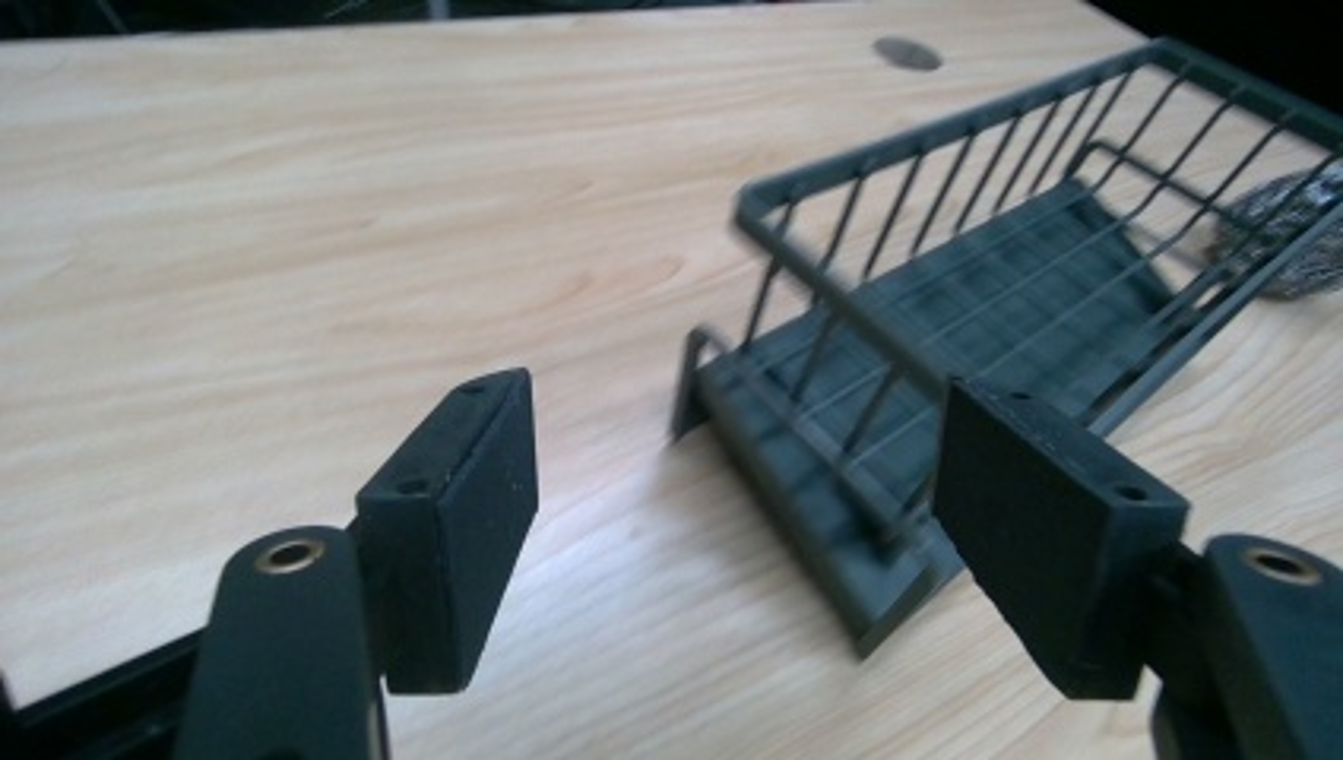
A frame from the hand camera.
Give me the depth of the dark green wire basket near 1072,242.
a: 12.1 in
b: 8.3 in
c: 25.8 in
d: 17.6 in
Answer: a
